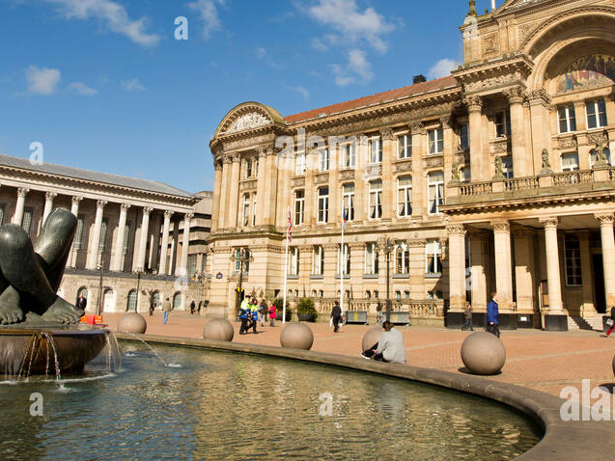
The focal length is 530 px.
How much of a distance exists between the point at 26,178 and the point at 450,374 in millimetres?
67243

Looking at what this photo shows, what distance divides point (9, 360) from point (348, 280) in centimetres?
3217

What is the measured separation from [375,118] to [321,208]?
865 cm

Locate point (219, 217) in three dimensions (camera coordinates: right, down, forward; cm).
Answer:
(-801, -135, 4940)

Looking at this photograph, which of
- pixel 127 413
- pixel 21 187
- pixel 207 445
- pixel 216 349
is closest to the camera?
pixel 207 445

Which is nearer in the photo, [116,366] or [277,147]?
[116,366]

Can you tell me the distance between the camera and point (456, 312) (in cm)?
3019

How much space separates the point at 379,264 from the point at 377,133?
10.5 meters

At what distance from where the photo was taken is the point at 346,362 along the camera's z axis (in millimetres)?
12620

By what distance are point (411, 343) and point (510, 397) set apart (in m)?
12.9

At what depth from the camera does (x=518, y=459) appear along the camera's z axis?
4047 mm

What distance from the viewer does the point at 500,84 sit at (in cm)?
3255

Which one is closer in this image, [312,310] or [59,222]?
[59,222]

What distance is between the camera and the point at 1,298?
11.2 metres

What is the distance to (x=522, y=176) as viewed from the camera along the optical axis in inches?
1126

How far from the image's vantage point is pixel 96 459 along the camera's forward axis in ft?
17.7

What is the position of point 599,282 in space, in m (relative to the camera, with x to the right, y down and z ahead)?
(16.89, 2.91, 30.03)

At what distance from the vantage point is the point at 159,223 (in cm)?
8065

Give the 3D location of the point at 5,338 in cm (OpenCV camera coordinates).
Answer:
(-525, 185, 958)

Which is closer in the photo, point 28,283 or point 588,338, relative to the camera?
point 28,283

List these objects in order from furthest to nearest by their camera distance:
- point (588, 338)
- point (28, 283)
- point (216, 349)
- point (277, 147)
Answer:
point (277, 147), point (588, 338), point (216, 349), point (28, 283)

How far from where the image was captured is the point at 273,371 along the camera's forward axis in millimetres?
12511

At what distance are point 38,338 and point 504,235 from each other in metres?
24.1
